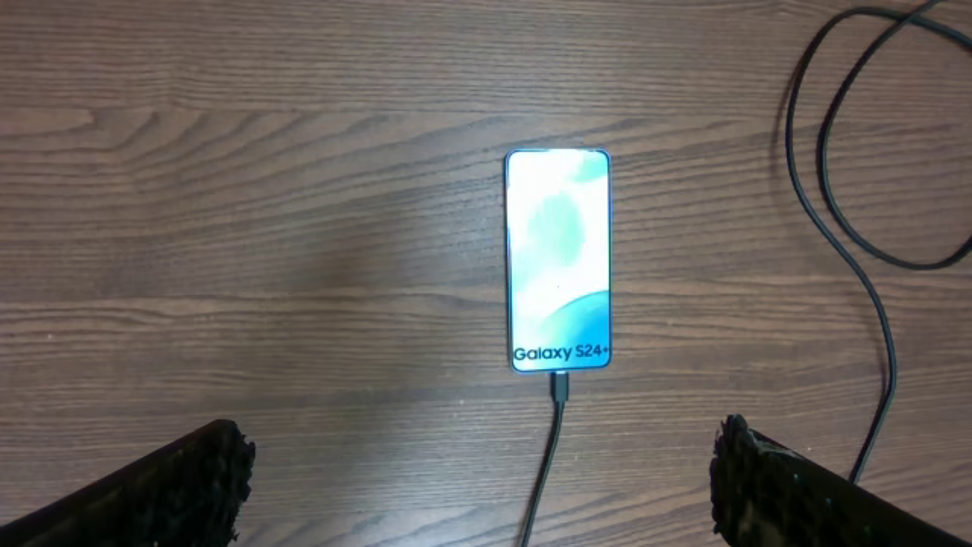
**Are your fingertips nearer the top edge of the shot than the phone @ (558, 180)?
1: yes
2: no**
2

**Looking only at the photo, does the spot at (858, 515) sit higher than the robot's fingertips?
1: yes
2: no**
2

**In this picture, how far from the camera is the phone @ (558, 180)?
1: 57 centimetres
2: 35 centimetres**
2

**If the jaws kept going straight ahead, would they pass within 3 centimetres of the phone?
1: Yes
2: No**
2

